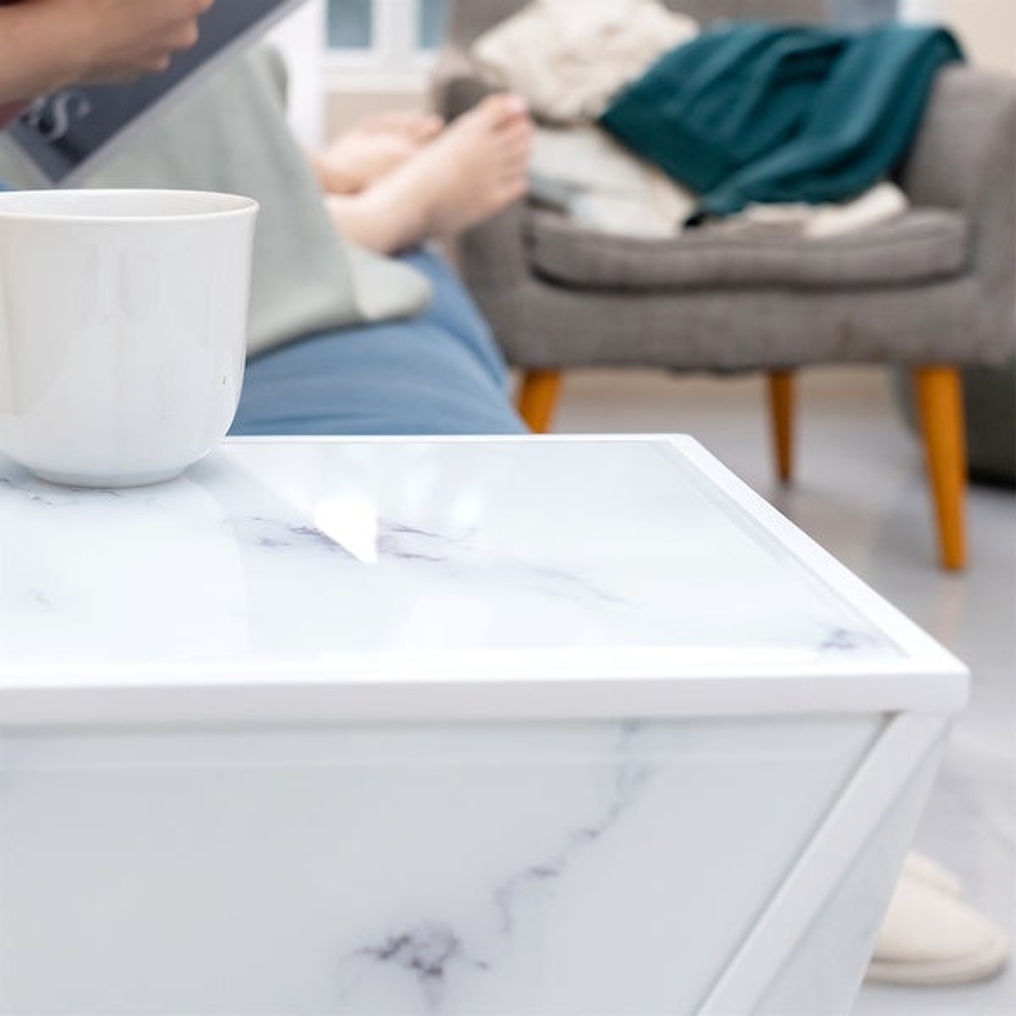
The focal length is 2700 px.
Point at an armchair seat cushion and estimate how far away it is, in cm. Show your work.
Location: (749, 256)
Opposite edges: (529, 259), (966, 253)
Size in pixels = √((966 - 529)² + (259 - 253)²) = 437 px
True size ≈ 57.0 cm
Distance = focal length · true size / size in pixels = 2700 · 57.0 / 437 = 352.2 cm
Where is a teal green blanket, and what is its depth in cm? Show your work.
Location: (783, 110)
Opposite edges: (613, 134), (959, 56)
Size in pixels = √((959 - 613)² + (134 - 56)²) = 355 px
True size ≈ 50.6 cm
Distance = focal length · true size / size in pixels = 2700 · 50.6 / 355 = 384.8 cm
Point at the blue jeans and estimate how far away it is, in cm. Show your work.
Location: (386, 373)
Opposite edges: (241, 400), (498, 353)
Size in pixels = √((498 - 241)² + (400 - 353)²) = 261 px
True size ≈ 23.2 cm
Distance = focal length · true size / size in pixels = 2700 · 23.2 / 261 = 240.0 cm
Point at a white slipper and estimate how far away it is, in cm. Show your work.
Location: (935, 938)
Opposite edges: (879, 932), (1008, 949)
Size in pixels = √((1008 - 879)² + (949 - 932)²) = 130 px
True size ≈ 11.7 cm
Distance = focal length · true size / size in pixels = 2700 · 11.7 / 130 = 243.0 cm
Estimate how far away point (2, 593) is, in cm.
167.5
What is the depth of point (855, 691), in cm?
162.8
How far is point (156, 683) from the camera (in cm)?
160.5
